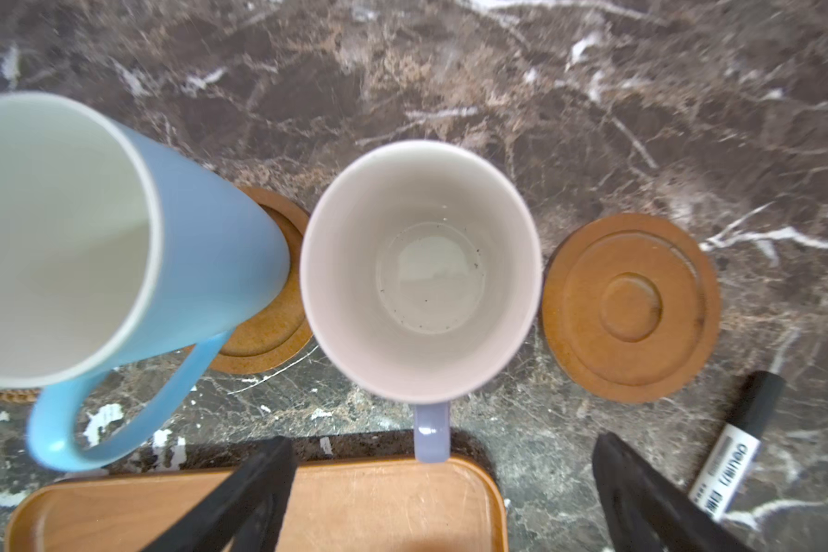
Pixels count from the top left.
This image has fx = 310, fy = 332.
In the direction the gripper is pointing, how far off is the tray @ (399, 504)?
Around 0.054 meters to go.
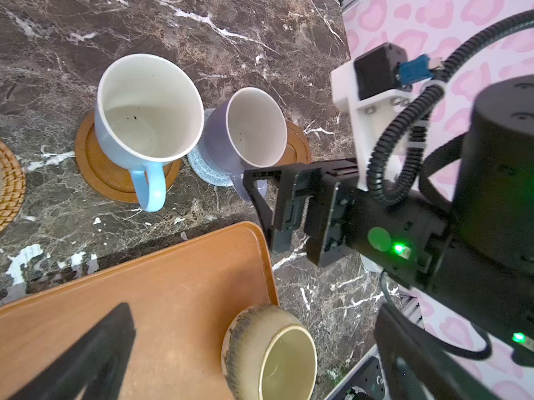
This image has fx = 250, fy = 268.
In the direction the gripper is pointing, how far off is the light-blue mug @ (149, 107)?
Around 0.215 meters to go.
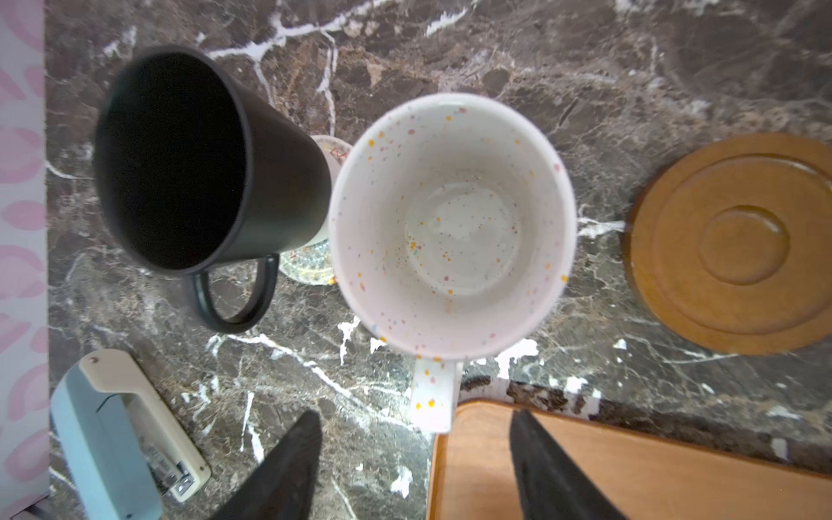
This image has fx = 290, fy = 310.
In the direction the gripper is pointing, how far off is the cup @ (452, 206)?
Around 0.126 meters to go.
